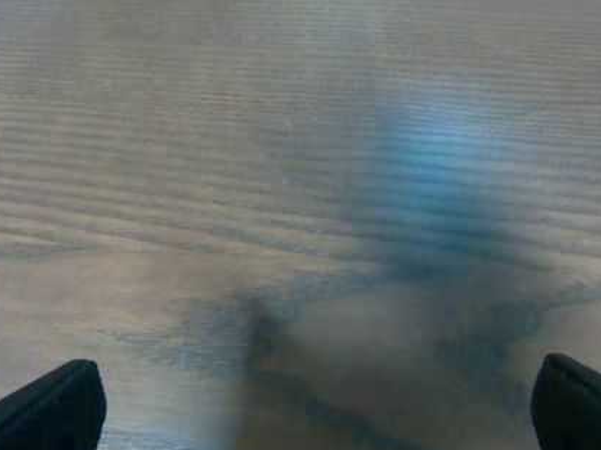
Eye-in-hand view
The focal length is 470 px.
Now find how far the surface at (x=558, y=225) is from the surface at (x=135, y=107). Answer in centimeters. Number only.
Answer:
19.8
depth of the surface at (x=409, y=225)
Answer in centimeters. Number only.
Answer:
19.3
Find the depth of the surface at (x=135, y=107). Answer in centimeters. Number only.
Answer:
22.9
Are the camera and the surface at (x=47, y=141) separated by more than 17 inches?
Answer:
No.
